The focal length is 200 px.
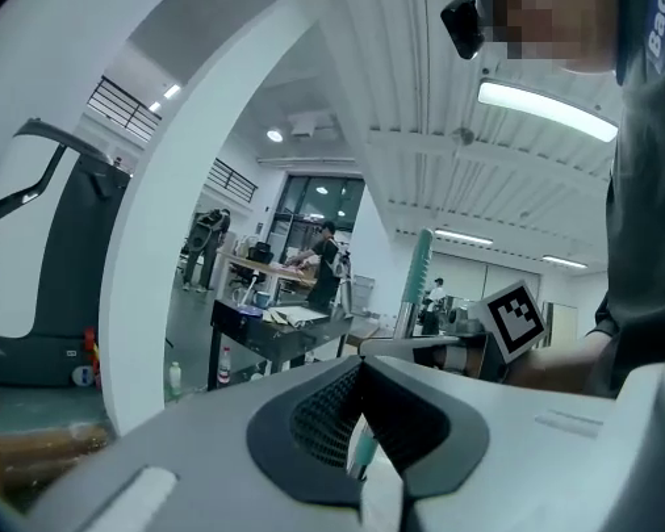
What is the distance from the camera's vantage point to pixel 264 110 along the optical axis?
4.99 metres

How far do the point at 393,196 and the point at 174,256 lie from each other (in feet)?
11.69

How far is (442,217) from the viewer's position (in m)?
3.51

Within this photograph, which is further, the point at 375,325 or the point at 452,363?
the point at 375,325

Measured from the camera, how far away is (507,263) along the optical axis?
409.1 cm

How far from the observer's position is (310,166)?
6.55 metres

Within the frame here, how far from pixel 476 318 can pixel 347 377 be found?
0.16 metres

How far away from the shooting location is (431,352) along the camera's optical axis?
0.551 ft

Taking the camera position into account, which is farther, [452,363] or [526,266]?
[526,266]

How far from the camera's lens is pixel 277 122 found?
5.46 metres

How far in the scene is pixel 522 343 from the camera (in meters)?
0.12

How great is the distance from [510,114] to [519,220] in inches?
93.65

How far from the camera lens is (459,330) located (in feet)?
0.59

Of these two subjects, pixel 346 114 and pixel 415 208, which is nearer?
pixel 346 114

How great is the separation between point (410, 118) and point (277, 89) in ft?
14.82

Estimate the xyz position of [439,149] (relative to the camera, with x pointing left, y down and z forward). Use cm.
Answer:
(-110.3, -124.8, 171.5)

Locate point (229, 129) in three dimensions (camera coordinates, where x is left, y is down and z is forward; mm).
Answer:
(416, -523, 647)
